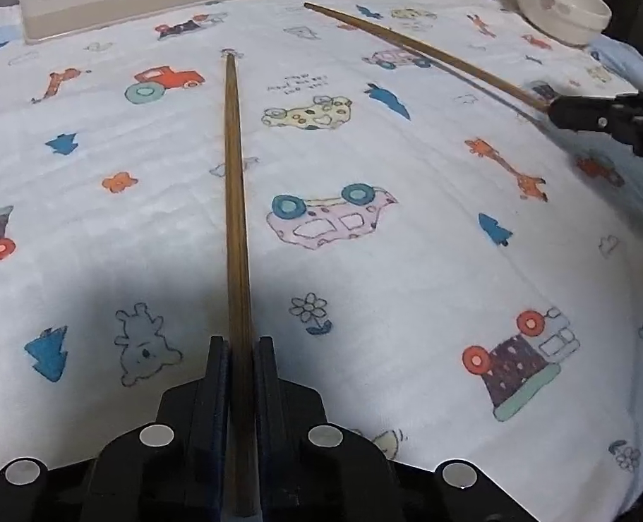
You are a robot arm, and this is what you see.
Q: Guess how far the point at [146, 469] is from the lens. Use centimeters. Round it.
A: Somewhere near 7 cm.
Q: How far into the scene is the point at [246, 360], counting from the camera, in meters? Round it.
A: About 0.12 m from the camera.
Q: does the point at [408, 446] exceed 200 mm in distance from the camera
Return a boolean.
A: false
